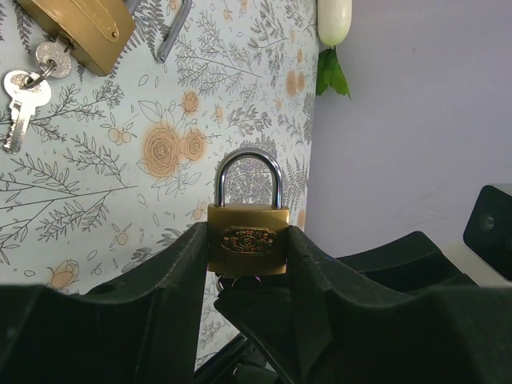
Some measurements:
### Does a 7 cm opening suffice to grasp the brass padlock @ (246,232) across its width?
yes

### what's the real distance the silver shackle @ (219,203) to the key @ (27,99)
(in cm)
12 cm

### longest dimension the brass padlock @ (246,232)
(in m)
0.06 m

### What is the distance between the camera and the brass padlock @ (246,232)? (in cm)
13 cm

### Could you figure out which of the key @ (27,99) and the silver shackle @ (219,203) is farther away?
the key

